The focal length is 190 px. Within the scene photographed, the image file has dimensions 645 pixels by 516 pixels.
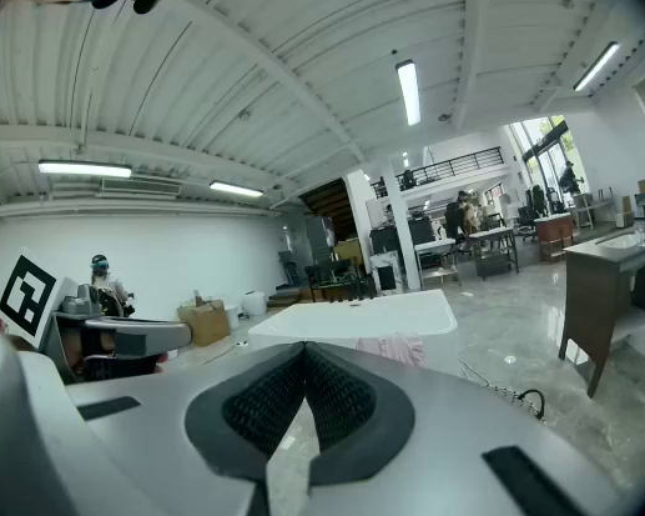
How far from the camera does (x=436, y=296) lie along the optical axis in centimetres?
133.3

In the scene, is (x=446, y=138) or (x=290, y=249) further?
(x=290, y=249)

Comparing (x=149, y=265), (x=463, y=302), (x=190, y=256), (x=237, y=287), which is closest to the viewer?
(x=463, y=302)

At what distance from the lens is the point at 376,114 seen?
243.7 centimetres

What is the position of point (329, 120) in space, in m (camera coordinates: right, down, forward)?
(0.125, -1.829, 2.188)

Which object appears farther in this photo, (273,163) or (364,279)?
(364,279)

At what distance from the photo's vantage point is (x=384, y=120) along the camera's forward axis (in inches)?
103.57

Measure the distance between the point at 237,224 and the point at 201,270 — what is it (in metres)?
1.613

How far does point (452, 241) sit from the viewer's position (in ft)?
9.815

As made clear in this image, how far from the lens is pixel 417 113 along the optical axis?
6.588ft

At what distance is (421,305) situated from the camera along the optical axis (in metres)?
1.267

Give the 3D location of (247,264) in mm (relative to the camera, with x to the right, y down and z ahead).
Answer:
(-1976, 172, 4760)

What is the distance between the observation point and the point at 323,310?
5.782 feet

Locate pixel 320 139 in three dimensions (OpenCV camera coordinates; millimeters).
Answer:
(-19, -1999, 2869)

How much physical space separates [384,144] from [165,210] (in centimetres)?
468.9

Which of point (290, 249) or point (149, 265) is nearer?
point (149, 265)

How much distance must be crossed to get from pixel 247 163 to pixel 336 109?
1.773 m

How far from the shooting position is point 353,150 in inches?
126.43

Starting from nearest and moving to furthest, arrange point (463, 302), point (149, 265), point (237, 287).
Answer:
point (463, 302)
point (149, 265)
point (237, 287)

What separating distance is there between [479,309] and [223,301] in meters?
4.677

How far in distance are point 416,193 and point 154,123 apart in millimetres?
9129

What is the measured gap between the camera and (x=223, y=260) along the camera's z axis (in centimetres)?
415.9

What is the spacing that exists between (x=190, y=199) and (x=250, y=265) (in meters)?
2.227
